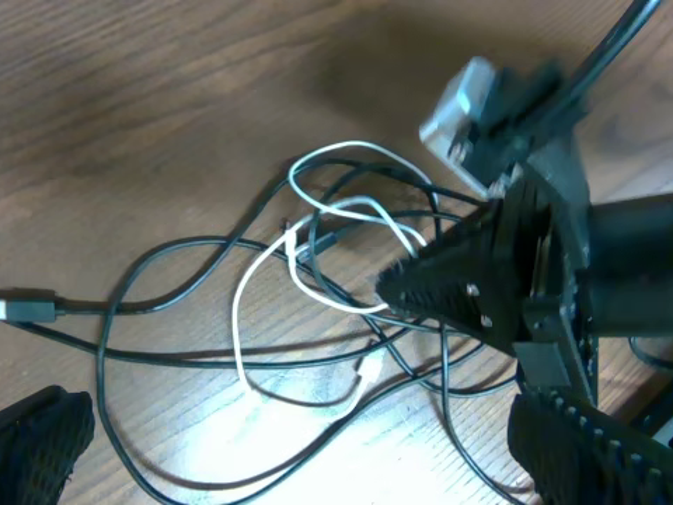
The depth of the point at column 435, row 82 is 36.5 centimeters.
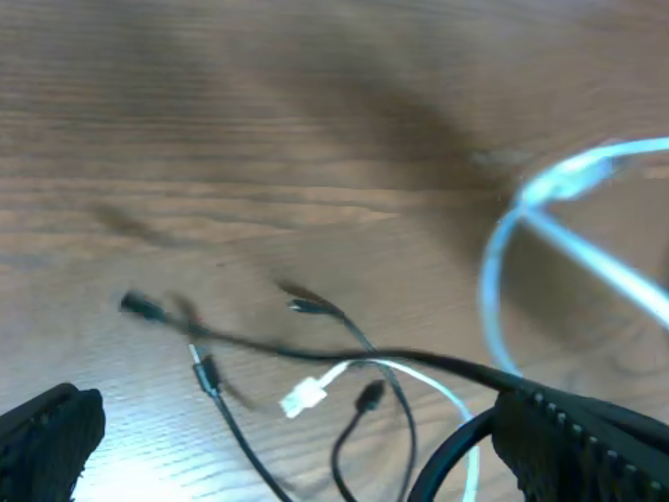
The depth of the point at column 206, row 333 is 30.6 centimeters.
